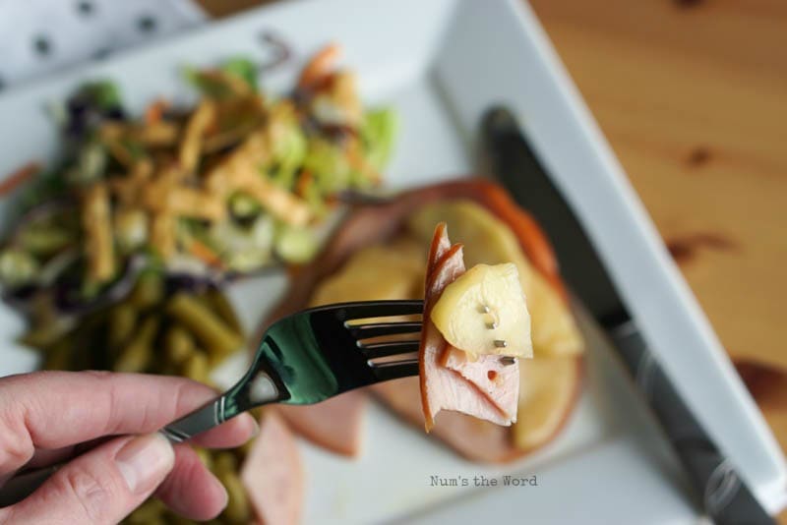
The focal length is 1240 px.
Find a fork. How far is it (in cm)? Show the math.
Location: (317, 360)
Endpoints: (159, 431), (421, 313)
Size in pixels = sqrt((421 - 159)^2 + (431 - 313)^2) = 287 px
Real size: about 8.5 cm
Depth = focal length * real size / size in pixels = 1240 * 8.5 / 287 = 36.7 cm
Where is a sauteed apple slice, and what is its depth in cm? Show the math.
Location: (485, 313)
Endpoints: (446, 288), (532, 347)
Size in pixels = sqrt((532 - 446)^2 + (347 - 288)^2) = 104 px
Real size: about 2.8 cm
Depth = focal length * real size / size in pixels = 1240 * 2.8 / 104 = 33.4 cm
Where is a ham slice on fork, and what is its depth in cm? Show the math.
Location: (452, 363)
Endpoints: (438, 225), (479, 418)
Size in pixels = sqrt((479 - 438)^2 + (418 - 225)^2) = 197 px
Real size: about 5.3 cm
Depth = focal length * real size / size in pixels = 1240 * 5.3 / 197 = 33.4 cm
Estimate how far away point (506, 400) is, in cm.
34.3
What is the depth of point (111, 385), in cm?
40.0
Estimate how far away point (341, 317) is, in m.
0.359
